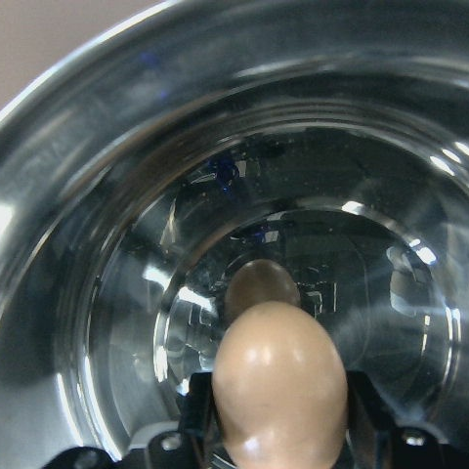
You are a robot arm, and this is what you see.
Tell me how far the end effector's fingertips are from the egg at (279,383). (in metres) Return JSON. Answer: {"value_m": 0.030}
